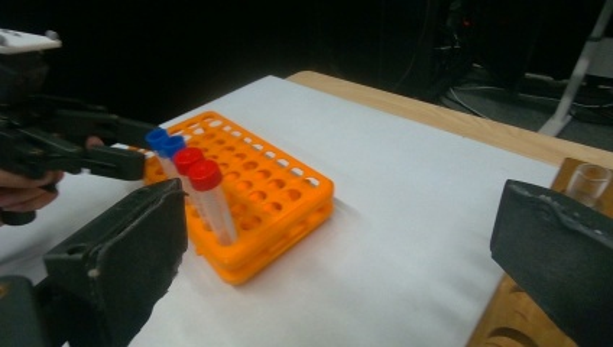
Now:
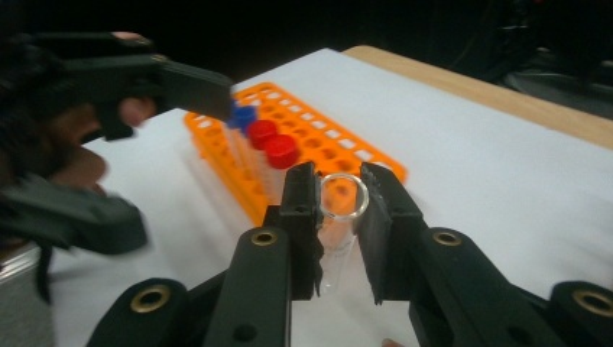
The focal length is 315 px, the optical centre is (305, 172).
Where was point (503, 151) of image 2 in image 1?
[425, 159]
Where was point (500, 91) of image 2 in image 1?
[428, 107]
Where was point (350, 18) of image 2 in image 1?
[300, 45]
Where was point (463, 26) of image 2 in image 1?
[403, 48]
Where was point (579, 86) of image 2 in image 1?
[509, 96]
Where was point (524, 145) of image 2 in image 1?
[442, 152]
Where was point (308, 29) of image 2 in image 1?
[260, 57]
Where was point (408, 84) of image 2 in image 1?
[344, 105]
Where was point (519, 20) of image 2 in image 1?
[453, 41]
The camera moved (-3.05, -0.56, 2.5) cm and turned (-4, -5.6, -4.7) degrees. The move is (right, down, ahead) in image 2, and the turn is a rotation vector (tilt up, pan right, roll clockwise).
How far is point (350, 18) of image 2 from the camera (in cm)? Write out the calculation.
Same point in image 1: (300, 45)
Lens distortion: small
With the camera's turn undone = (300, 45) rotated by (4, 5.6, 4.7) degrees = (343, 19)
Disparity in x = 343 - 350 = -7 px, too small to triangulate
Depth: about 148.6 cm
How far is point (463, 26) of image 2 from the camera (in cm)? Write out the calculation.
Same point in image 1: (403, 48)
Lens distortion: small
With the camera's turn undone = (403, 48) rotated by (4, 5.6, 4.7) degrees = (453, 27)
Disparity in x = 453 - 463 = -10 px
Pixels from centre = 453 - 305 = 148 px
Depth = (focal length * move right - pixels from centre * move ahead) / disparity = (315 * (-3.05) - 148 * 2.5) / (-10) = (-960.75 - 370) / (-10) = -1330.75 / (-10) = 133.1 cm
